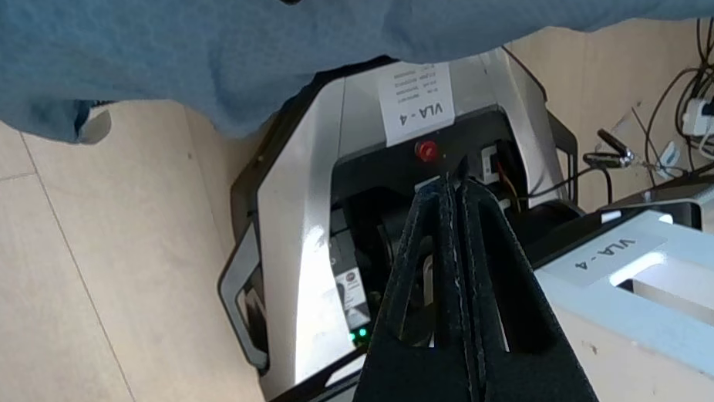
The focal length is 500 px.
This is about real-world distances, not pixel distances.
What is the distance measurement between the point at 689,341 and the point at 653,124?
108.8cm

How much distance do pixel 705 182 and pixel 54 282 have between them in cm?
84.2

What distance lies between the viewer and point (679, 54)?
45.02 inches

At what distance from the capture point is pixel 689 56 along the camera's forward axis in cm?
116.2

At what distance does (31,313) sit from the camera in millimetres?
761

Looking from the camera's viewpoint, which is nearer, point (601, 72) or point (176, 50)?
point (176, 50)

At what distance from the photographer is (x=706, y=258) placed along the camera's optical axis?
35.5 cm

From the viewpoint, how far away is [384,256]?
73.5 cm

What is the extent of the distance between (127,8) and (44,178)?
23.90 inches

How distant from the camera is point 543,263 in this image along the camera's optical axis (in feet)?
1.36

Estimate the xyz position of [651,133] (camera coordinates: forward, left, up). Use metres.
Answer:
(1.193, -0.739, 0.170)

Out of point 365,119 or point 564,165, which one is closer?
point 365,119

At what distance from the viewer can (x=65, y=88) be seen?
0.784 ft

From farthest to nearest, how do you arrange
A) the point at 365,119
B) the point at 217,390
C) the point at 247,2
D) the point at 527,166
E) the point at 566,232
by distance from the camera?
the point at 217,390 > the point at 527,166 > the point at 365,119 > the point at 566,232 > the point at 247,2

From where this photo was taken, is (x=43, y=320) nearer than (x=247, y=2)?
No

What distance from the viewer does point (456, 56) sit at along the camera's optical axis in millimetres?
388

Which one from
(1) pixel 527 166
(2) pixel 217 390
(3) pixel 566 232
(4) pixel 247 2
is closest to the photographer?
(4) pixel 247 2

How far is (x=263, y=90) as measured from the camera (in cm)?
32.5

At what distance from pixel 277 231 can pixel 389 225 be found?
183 mm

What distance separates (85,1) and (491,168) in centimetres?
68.2

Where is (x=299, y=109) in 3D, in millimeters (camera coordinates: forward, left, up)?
(574, 63, 102)

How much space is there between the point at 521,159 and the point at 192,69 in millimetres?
582

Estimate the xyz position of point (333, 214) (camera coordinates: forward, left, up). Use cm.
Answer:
(66.5, 3.0, -1.9)
